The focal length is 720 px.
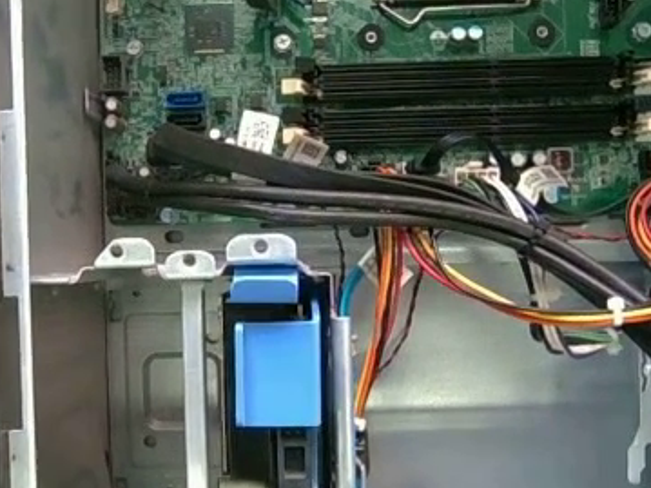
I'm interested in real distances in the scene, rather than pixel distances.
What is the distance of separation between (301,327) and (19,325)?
6.8cm

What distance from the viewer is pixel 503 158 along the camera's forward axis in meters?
0.303

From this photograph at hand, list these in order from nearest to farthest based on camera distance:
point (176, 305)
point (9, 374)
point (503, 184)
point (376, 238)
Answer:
1. point (9, 374)
2. point (376, 238)
3. point (503, 184)
4. point (176, 305)

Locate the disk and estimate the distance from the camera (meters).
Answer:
[274, 372], 0.177 meters

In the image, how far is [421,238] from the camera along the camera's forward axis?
264 mm

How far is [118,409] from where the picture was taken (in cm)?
32.6

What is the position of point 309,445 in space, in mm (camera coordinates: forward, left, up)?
(182, 4, -52)

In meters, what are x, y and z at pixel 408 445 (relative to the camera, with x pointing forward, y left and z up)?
(0.334, -0.039, -0.094)

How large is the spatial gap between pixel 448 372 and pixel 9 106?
0.235 metres

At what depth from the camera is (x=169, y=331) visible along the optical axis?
1.081 feet

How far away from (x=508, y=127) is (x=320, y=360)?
0.580ft

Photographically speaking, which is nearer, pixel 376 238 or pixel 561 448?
pixel 376 238

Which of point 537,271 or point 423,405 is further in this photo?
point 423,405

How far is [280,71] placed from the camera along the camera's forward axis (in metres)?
0.321

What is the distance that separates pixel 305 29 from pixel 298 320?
181mm

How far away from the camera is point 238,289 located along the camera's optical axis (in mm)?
174

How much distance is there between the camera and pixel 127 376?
327mm

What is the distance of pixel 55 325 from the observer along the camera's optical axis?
25.6 centimetres
